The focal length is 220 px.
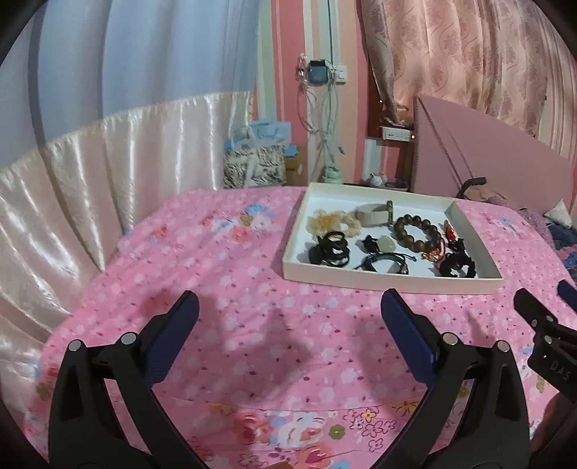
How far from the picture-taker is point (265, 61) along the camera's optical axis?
2.709 ft

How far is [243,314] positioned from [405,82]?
3.752 feet

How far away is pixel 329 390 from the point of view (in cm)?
16.2

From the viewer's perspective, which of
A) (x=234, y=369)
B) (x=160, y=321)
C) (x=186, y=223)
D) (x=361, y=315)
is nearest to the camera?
(x=160, y=321)

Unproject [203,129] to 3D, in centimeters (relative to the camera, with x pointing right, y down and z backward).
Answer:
(-21.8, -25.7, -50.3)

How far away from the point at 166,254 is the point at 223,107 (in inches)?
16.22

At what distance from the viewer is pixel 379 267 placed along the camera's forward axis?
0.290 m

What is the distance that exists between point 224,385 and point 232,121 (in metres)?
1.079

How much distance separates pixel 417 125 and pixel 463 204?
59.2 centimetres

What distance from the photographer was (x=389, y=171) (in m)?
1.065

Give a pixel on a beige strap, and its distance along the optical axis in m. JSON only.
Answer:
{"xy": [373, 215], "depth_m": 0.348}

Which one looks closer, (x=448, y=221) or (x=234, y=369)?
(x=234, y=369)

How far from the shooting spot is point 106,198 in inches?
11.69

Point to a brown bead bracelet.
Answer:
(417, 235)

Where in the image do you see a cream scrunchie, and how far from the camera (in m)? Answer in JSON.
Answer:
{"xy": [332, 223], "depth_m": 0.351}

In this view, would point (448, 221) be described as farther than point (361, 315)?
Yes

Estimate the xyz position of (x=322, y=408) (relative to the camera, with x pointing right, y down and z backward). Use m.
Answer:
(0.030, 0.156, -0.148)

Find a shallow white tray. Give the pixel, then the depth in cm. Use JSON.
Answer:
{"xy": [390, 282], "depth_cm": 24.4}

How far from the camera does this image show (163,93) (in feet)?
1.220

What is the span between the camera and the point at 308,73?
32.68 inches

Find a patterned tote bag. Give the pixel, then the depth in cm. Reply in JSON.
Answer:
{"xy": [252, 170], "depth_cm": 70.0}

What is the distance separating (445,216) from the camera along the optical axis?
0.391 meters

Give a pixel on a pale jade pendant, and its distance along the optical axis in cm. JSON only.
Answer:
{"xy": [386, 244], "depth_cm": 31.5}
